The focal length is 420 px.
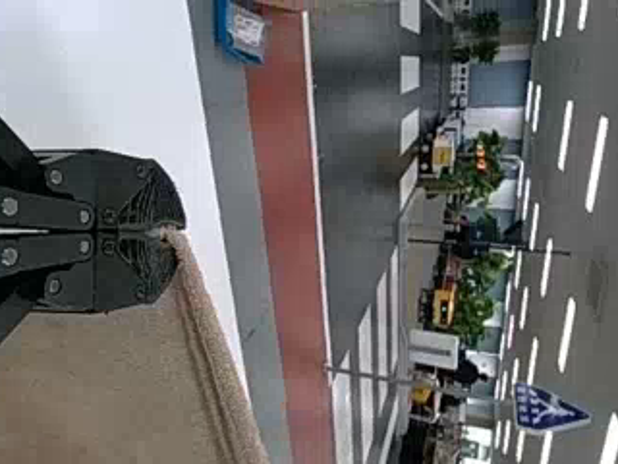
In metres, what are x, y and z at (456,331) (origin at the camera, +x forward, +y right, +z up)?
(10.130, 3.629, -2.441)

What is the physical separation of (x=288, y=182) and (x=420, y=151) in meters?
6.56

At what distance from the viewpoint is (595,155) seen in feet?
18.29

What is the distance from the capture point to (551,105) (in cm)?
956.9

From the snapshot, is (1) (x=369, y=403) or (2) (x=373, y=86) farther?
(1) (x=369, y=403)

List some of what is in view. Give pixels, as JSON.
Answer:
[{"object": "towel", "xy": [95, 385]}]

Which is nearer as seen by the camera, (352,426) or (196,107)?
(196,107)

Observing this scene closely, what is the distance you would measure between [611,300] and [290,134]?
14.437 feet

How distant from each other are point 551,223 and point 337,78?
22.675 ft

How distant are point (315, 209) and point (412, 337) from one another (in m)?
5.33

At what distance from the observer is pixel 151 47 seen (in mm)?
455

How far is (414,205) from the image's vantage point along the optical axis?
7.87 m

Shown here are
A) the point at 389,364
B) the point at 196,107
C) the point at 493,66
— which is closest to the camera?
the point at 196,107

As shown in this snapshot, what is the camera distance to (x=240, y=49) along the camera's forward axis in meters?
1.93

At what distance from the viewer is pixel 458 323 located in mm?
10271

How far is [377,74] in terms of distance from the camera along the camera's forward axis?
4945 mm

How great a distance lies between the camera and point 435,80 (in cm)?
982.5

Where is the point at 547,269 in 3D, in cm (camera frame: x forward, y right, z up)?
(848.6, 495.9, -78.4)
